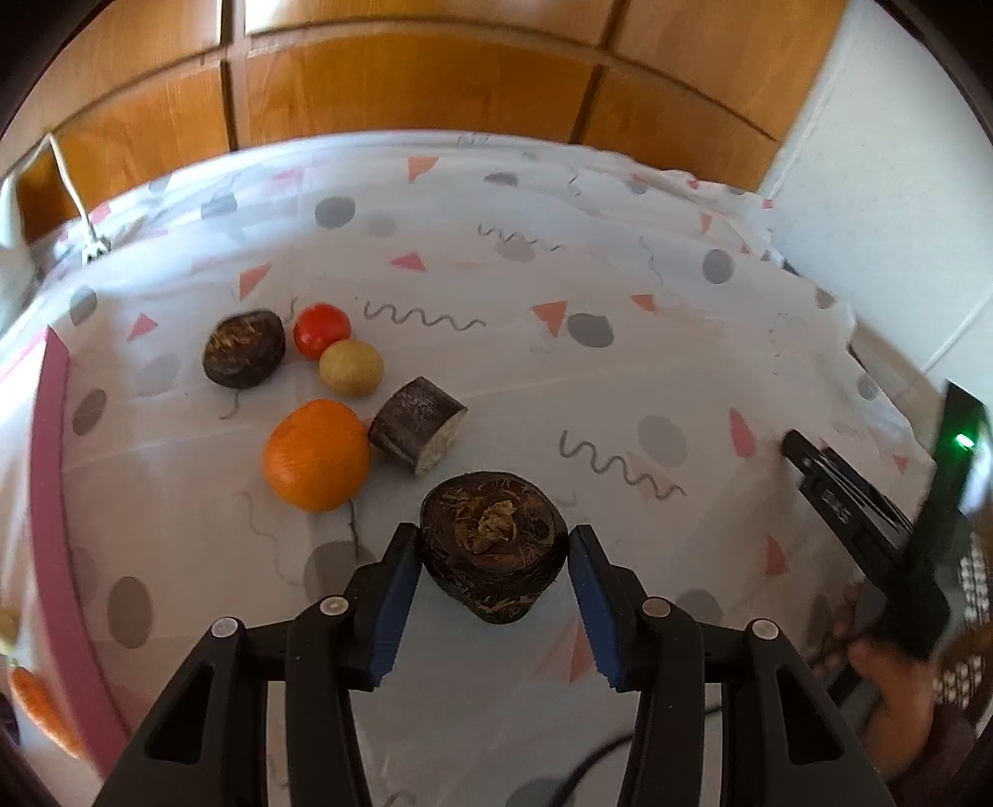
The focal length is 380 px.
* **the large dark wrinkled fruit at 494,539 width (real):** 4.6 cm
* **the small yellow fruit at 349,368 observed depth:** 15.2 cm
* **distance from camera to the large dark wrinkled fruit at 494,539:** 10.7 cm
